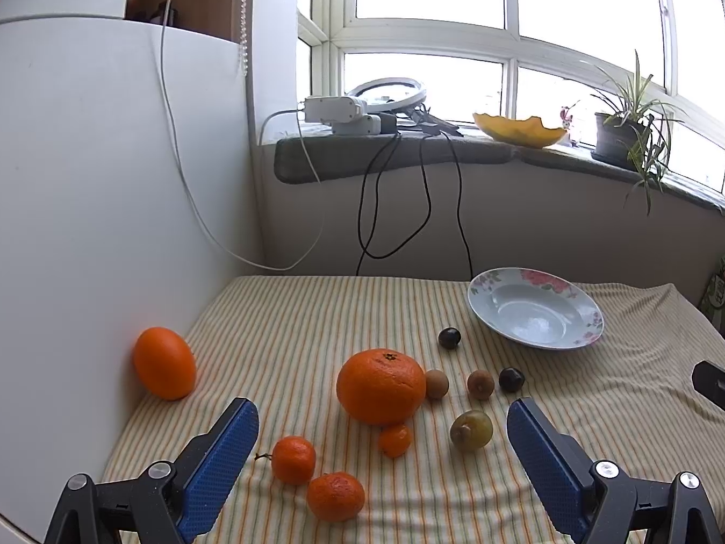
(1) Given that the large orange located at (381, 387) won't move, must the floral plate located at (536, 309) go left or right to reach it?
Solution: left
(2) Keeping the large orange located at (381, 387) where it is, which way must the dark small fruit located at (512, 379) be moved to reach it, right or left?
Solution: left
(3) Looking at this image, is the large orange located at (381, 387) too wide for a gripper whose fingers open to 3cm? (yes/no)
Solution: Yes.
